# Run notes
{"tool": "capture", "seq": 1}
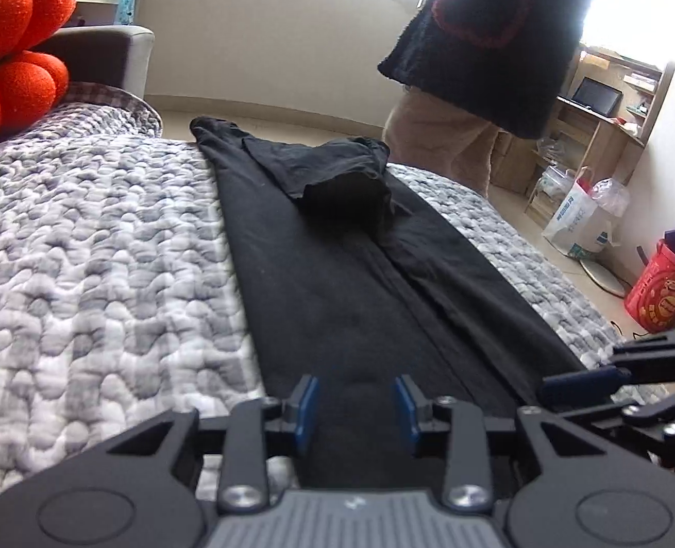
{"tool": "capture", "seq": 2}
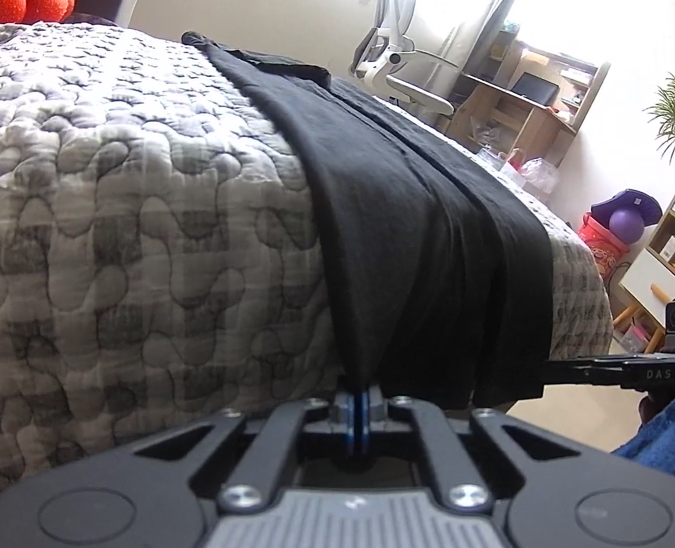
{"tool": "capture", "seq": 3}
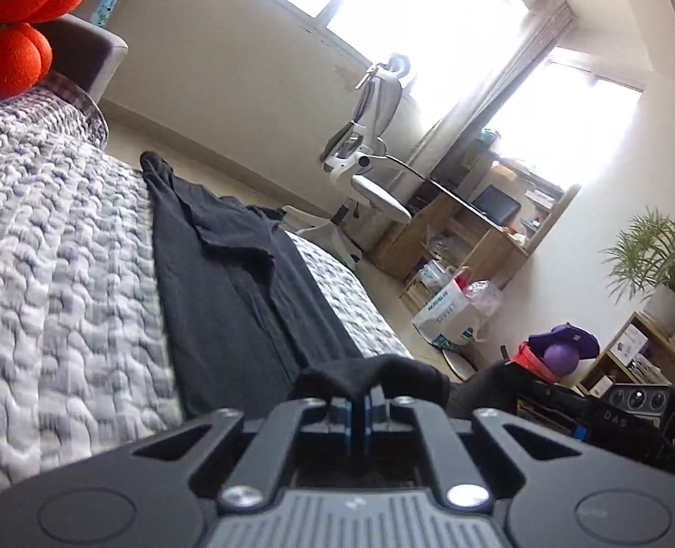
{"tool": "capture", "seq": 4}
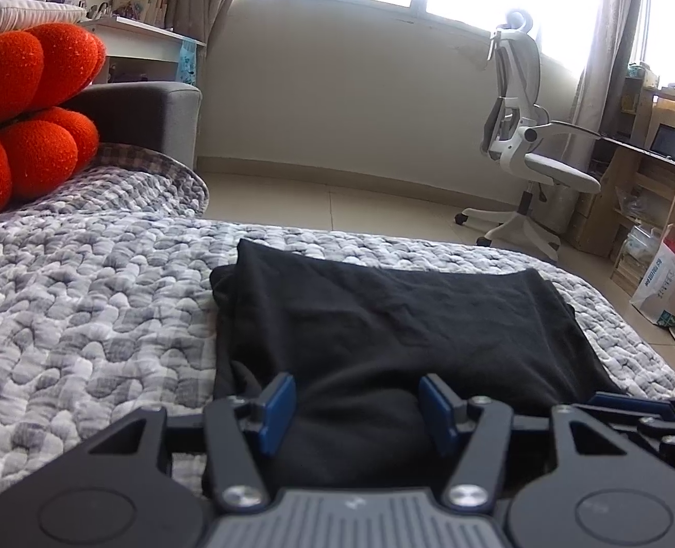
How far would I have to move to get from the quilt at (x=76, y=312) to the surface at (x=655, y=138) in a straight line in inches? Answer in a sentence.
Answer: From the quilt at (x=76, y=312) to the surface at (x=655, y=138) it is 109.0 inches.
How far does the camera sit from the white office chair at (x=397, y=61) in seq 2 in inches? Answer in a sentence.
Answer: The white office chair at (x=397, y=61) in seq 2 lies at roughly 64.3 inches from the camera.
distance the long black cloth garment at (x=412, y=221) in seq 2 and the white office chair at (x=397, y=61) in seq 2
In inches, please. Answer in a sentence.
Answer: The white office chair at (x=397, y=61) in seq 2 lies at a distance from the long black cloth garment at (x=412, y=221) in seq 2 of about 69.5 inches.
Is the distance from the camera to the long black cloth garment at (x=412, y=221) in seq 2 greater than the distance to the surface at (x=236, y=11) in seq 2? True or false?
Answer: false
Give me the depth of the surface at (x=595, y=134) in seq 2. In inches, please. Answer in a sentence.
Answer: Measured from the camera, the surface at (x=595, y=134) in seq 2 is 67.4 inches away.
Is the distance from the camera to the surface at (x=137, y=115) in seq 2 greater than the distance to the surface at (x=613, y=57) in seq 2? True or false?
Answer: false
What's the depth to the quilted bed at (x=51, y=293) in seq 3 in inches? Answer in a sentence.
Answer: As far as I can tell, the quilted bed at (x=51, y=293) in seq 3 is 8.5 inches from the camera.
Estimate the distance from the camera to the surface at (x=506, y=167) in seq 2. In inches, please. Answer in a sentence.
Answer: The surface at (x=506, y=167) in seq 2 lies at roughly 73.6 inches from the camera.
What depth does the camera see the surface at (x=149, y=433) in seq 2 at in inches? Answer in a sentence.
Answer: The camera's distance to the surface at (x=149, y=433) in seq 2 comes out to 5.6 inches.
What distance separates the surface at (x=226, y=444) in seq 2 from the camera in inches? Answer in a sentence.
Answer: The distance from the camera to the surface at (x=226, y=444) in seq 2 is 2.9 inches.
